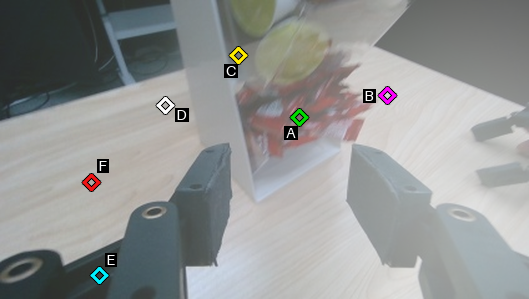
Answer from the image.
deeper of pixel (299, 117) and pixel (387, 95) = Pixel (387, 95).
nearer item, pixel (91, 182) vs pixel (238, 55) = Pixel (238, 55).
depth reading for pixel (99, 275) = 6 centimeters.
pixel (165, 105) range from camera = 42 centimeters.
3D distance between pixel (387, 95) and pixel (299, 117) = 30 centimeters.
